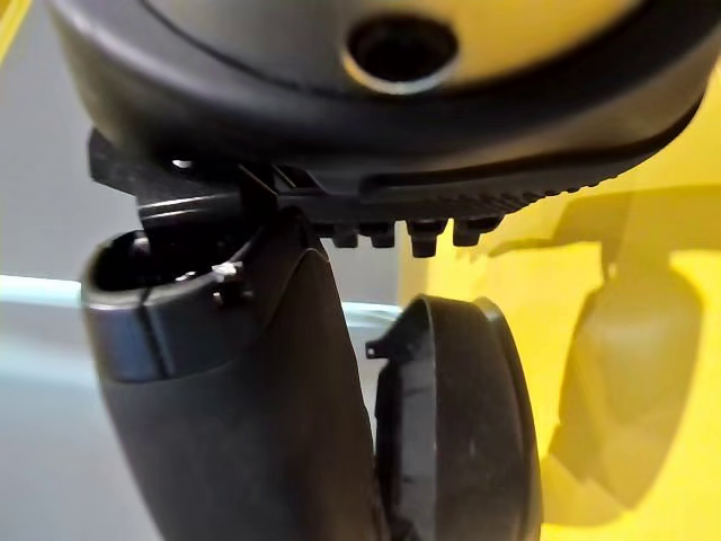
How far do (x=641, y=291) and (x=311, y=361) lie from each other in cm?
10.8

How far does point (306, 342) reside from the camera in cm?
6.5

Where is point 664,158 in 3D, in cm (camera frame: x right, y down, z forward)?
(9.4, -3.8, 10.6)

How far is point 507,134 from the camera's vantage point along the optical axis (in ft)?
0.17

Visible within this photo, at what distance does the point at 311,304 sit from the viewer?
0.07m

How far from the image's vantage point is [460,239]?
10.8 centimetres

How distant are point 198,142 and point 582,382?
0.14 meters

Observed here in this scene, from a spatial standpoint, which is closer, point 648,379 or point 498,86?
point 498,86

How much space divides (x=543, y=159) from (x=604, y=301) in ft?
0.27

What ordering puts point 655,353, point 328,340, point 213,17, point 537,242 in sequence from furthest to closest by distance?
point 537,242, point 655,353, point 328,340, point 213,17

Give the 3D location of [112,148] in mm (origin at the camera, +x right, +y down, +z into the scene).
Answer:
(-47, -24, 62)

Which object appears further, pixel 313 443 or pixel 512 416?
pixel 512 416

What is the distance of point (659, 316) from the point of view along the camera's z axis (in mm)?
103

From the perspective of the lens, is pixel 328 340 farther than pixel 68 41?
Yes

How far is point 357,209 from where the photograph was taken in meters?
0.09

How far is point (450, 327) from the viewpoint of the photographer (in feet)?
0.44

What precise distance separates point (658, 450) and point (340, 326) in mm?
102

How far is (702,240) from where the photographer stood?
96 mm

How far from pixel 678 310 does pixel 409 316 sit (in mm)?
88

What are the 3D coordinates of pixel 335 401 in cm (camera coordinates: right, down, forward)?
(-0.7, 2.7, 7.4)

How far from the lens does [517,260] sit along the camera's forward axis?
16.0 centimetres

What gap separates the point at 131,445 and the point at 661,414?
0.14 m

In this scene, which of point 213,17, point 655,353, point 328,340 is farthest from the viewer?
point 655,353
